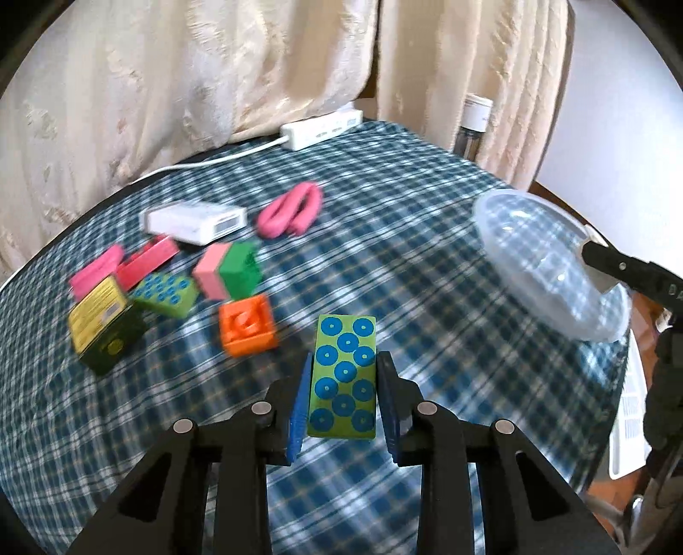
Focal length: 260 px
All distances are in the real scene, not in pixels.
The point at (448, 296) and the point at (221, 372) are 7.0 in apart.
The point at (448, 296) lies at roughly 7.9 in from the camera.
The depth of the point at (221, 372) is 6.1 in.
